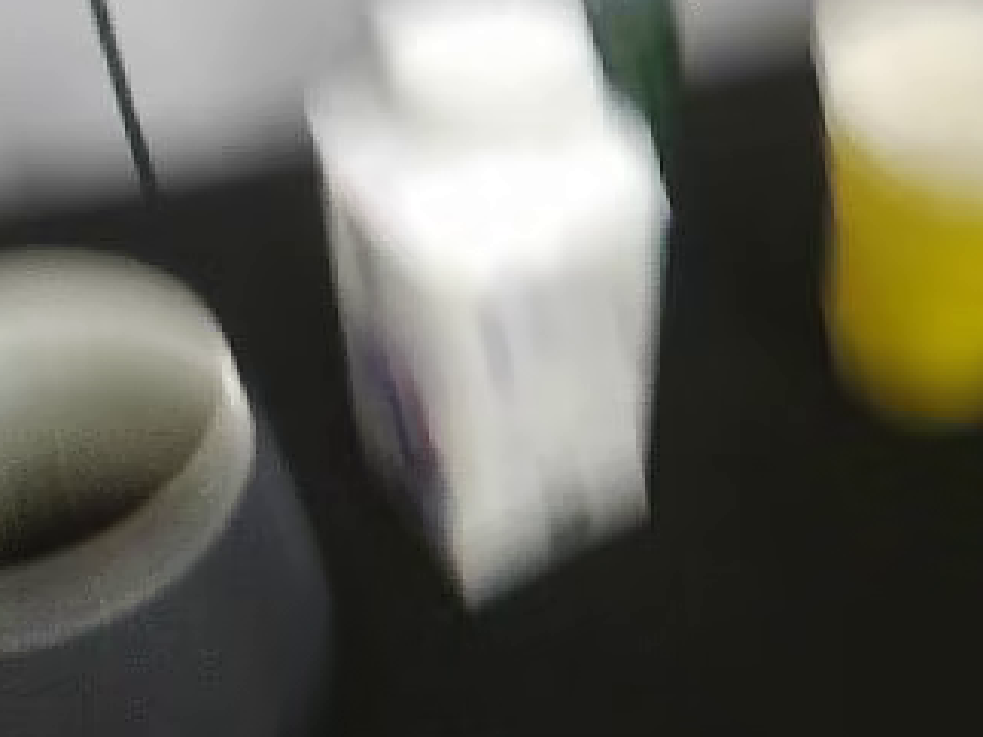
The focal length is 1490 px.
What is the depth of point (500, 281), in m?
0.28
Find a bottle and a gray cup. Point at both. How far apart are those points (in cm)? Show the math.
Bottle: at (485, 172), depth ~ 27.4 cm
Gray cup: at (41, 628), depth ~ 23.0 cm
Offset across the image ~ 10.2 cm
Depth offset = 27.4 - 23.0 = 4.4 cm
Distance = sqrt(offset across the image**2 + depth offset**2) = sqrt(10.2**2 + 4.4**2) = 11.1 cm
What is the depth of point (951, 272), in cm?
33.7
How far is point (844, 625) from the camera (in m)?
0.33
